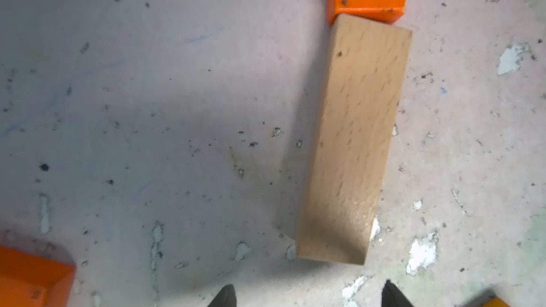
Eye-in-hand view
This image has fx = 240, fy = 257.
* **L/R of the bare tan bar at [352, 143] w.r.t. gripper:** right
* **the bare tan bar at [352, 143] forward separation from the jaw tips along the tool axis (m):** 0.021
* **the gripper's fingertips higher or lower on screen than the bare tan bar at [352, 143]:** lower
